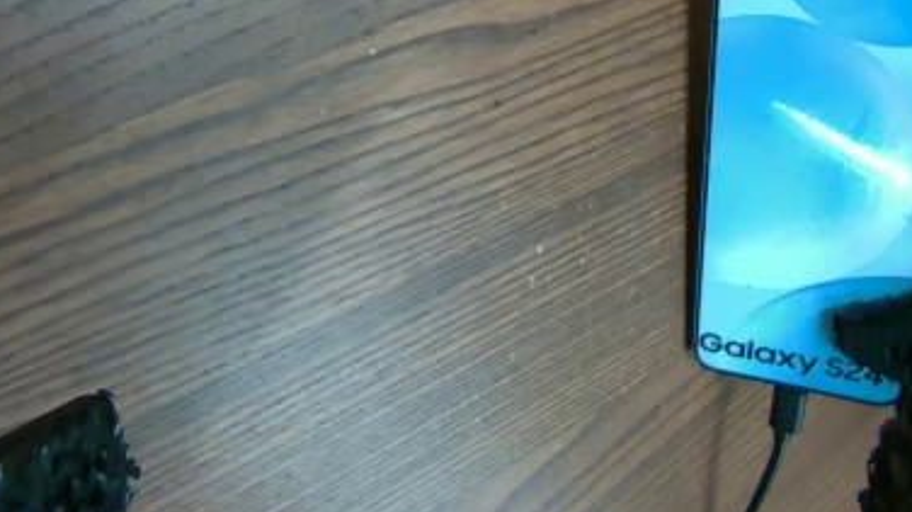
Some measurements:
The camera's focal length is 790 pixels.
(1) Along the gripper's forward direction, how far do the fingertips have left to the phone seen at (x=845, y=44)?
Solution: 15.4 centimeters
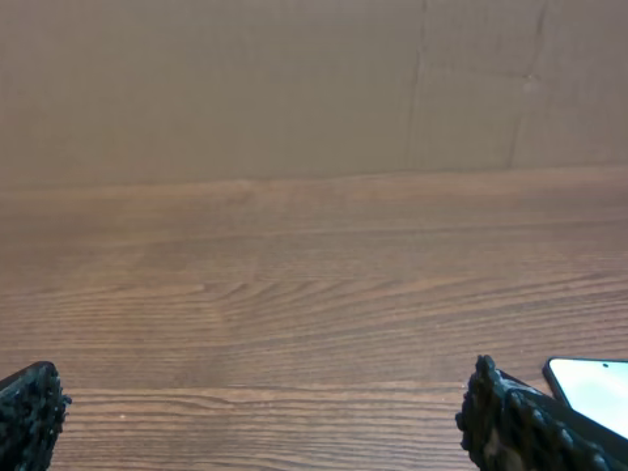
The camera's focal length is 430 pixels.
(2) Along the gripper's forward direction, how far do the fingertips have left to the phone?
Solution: 12.6 centimeters
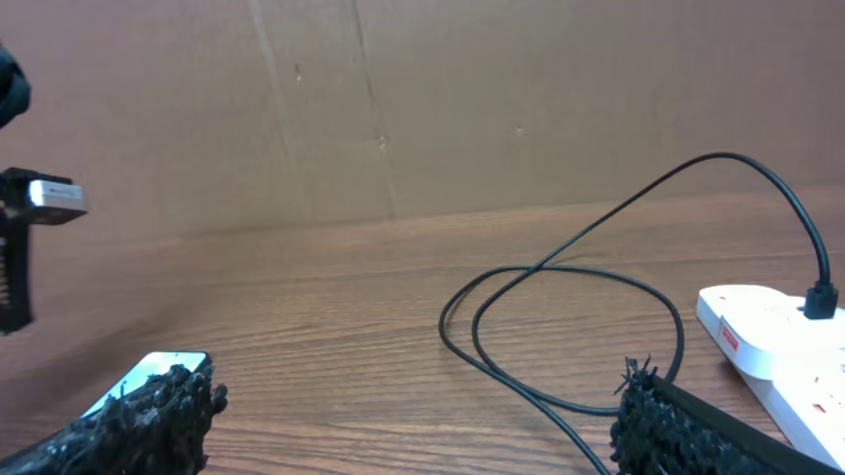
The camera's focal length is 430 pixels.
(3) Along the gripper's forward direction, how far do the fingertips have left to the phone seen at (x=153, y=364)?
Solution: 24.6 centimeters
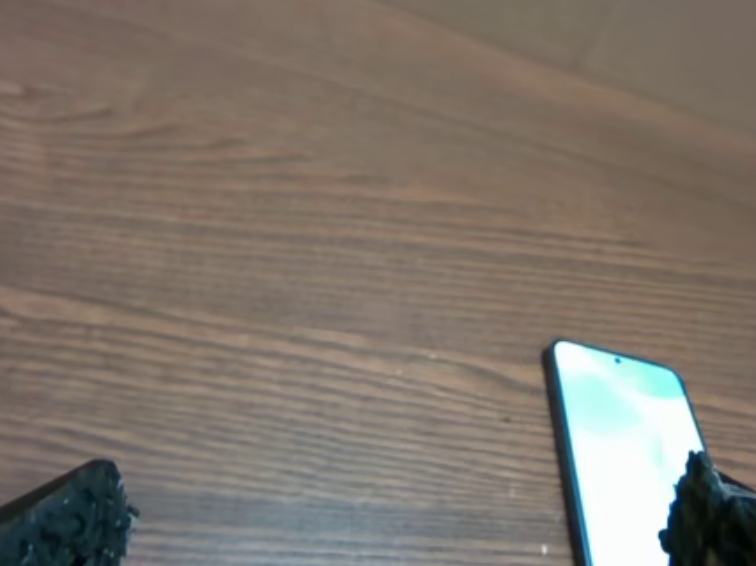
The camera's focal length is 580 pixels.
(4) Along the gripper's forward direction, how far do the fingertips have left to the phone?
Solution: 13.4 centimeters
